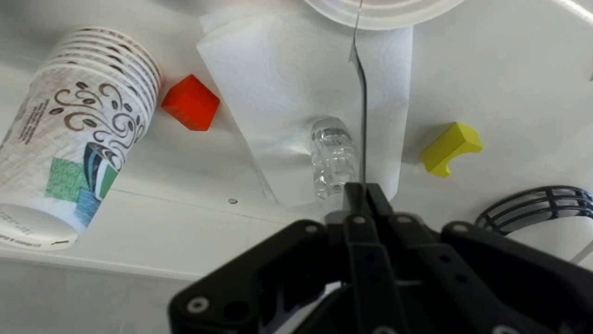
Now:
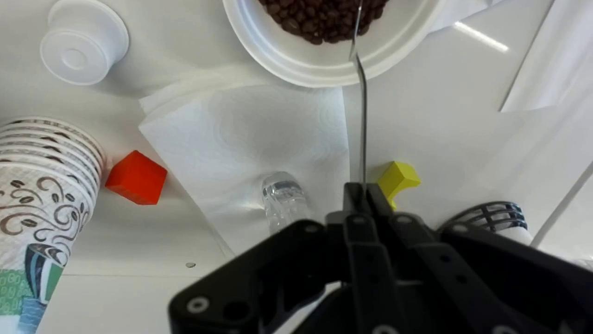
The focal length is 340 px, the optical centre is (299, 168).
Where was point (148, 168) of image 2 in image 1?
[202, 94]
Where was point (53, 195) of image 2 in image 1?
[113, 101]
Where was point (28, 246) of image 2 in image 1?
[88, 143]
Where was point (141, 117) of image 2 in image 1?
[200, 36]
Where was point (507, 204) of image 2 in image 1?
[578, 191]
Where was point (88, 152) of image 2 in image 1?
[148, 69]
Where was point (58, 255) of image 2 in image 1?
[113, 158]
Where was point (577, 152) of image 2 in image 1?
out of view
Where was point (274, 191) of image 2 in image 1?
[323, 137]
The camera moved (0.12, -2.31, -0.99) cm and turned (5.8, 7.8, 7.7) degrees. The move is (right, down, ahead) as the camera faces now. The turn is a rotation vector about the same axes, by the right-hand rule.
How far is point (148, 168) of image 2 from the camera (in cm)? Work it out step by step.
In image 1: (202, 94)
Lens distortion: small
Corrected for the turn = (202, 94) rotated by (-5.8, -7.8, -7.7) degrees = (144, 144)
Disparity in y = 144 − 168 = -24 px
Pixels from centre = 144 − 168 = -24 px
Depth = (focal length × move down − pixels from centre × move ahead) ÷ disparity = (340 × (-2.31) − (-24) × (-0.99)) ÷ (-24) = (-785.4 − 23.76) ÷ (-24) = -809.16 ÷ (-24) = 33.7 cm
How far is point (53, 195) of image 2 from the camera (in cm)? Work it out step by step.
In image 1: (113, 101)
Lens distortion: small
Corrected for the turn = (113, 101) rotated by (-5.8, -7.8, -7.7) degrees = (45, 162)
Disparity in y = 162 − 195 = -33 px
Pixels from centre = 162 − 168 = -6 px
Depth = (focal length × move down − pixels from centre × move ahead) ÷ disparity = (340 × (-2.31) − (-6) × (-0.99)) ÷ (-33) = (-785.4 − 5.94) ÷ (-33) = -791.34 ÷ (-33) = 24.0 cm
